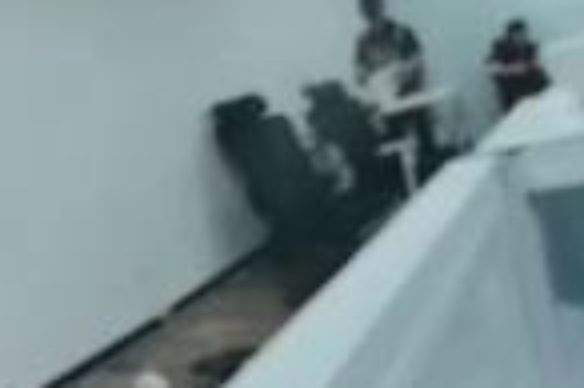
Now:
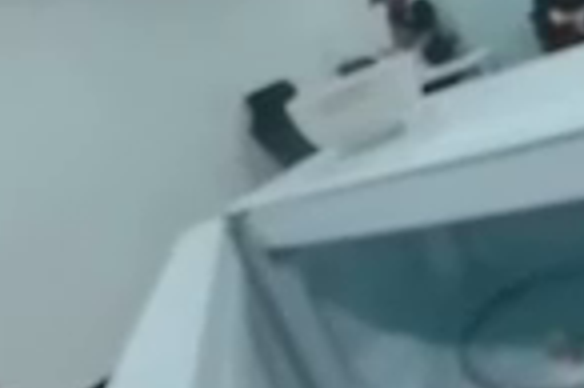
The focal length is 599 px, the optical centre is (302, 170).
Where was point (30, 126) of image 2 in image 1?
out of view
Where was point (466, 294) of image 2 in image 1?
out of view
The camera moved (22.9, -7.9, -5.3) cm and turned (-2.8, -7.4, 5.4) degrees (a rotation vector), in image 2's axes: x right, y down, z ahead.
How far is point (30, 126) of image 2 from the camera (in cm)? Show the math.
In image 1: out of view, so can't triangulate
Depth by eye ≈ 304.3 cm
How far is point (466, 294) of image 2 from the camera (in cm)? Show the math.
In image 1: out of view, so can't triangulate
Depth by eye ≈ 59.2 cm
